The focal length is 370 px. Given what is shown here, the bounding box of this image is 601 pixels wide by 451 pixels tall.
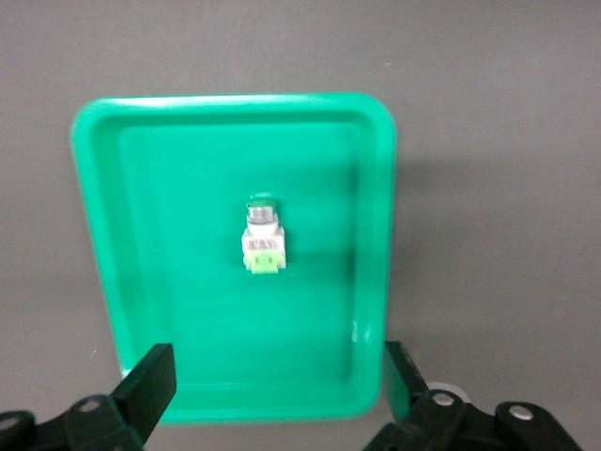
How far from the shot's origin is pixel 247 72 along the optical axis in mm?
304

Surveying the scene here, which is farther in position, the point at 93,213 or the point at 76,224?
the point at 76,224

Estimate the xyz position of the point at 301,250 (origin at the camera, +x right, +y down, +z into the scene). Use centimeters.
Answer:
(-0.1, 2.0, 35.8)

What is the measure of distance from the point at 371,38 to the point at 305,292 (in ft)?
0.79

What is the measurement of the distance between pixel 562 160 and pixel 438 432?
341 mm

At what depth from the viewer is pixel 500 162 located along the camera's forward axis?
335 mm

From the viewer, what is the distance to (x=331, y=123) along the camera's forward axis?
0.32 m

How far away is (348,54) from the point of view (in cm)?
30.2

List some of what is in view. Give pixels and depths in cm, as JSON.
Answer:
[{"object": "glossy green tray", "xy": [99, 243], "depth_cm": 32.3}, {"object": "white-bodied green button", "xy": [262, 241], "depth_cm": 32.4}]

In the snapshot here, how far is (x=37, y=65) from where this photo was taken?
29.9 cm

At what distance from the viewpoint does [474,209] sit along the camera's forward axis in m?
0.35

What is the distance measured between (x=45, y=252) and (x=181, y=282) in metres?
0.13

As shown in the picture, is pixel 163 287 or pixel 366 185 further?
pixel 163 287

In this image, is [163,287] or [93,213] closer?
[93,213]

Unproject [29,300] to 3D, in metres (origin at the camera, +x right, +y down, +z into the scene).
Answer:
(-0.280, 0.072, 0.369)

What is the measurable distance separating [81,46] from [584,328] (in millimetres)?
565

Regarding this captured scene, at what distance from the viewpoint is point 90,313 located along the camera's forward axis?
37.6cm

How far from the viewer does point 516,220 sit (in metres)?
0.35
